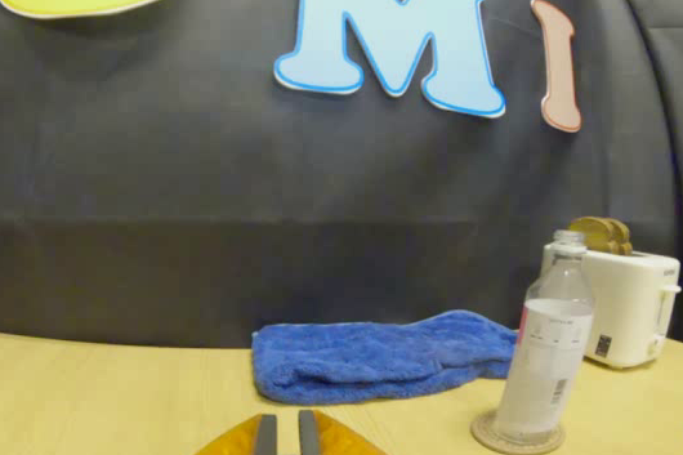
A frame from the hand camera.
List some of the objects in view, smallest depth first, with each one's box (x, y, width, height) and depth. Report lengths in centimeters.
- clear plastic bottle: [494, 231, 100, 214], 26.7 cm
- blue towel: [253, 311, 264, 94], 41.4 cm

